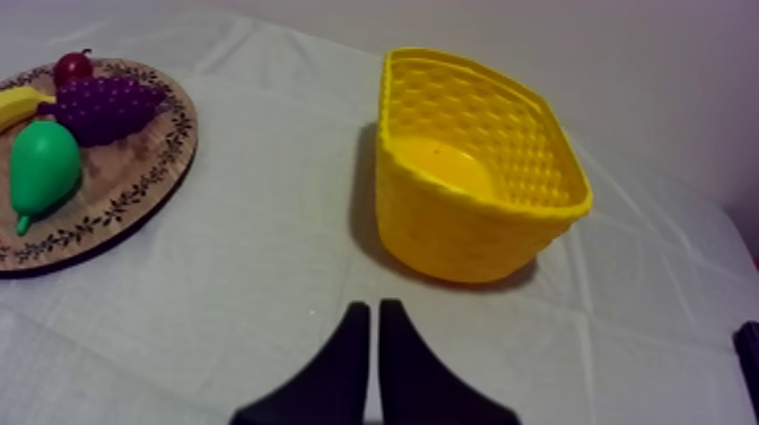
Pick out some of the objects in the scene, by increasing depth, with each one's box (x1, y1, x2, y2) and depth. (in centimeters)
1. green toy pear: [9, 121, 80, 235]; 25.1 cm
2. round wooden plate: [0, 59, 198, 277]; 31.2 cm
3. purple toy grapes: [37, 77, 166, 147]; 31.6 cm
4. red toy cherry: [53, 49, 94, 87]; 34.7 cm
5. yellow plastic basket: [376, 47, 593, 283]; 47.3 cm

